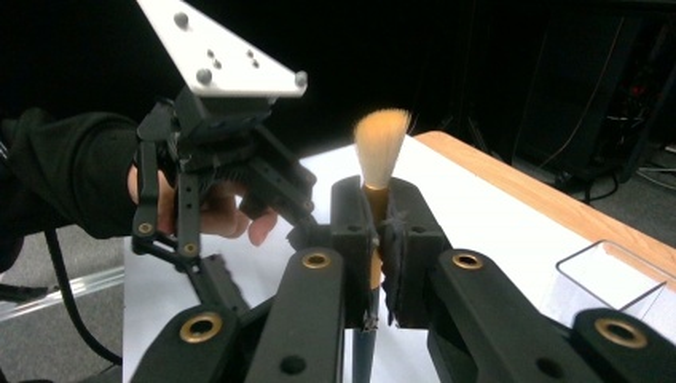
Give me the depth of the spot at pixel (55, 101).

872 mm

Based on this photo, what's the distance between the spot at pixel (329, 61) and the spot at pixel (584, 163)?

1144 mm

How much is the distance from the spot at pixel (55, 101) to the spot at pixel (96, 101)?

87 mm

